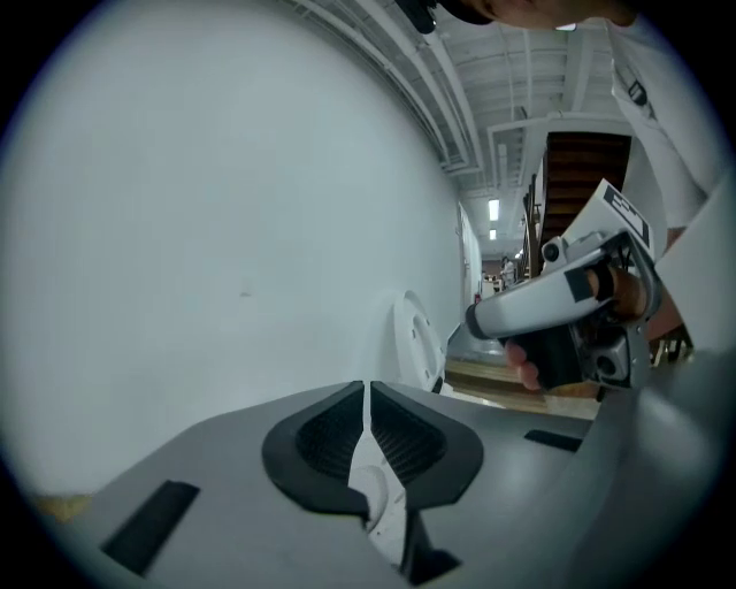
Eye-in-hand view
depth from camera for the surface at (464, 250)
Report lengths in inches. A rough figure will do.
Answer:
I'd estimate 102 inches.
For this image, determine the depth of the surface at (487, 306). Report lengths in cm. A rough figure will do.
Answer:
The depth is 9 centimeters.
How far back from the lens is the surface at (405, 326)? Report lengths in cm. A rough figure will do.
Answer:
The camera is 72 centimeters from the surface at (405, 326).
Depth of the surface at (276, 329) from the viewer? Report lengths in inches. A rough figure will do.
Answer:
About 17 inches.
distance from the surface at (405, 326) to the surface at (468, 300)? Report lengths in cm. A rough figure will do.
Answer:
Roughly 297 centimeters in a straight line.
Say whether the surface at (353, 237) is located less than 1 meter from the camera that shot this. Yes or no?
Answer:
yes
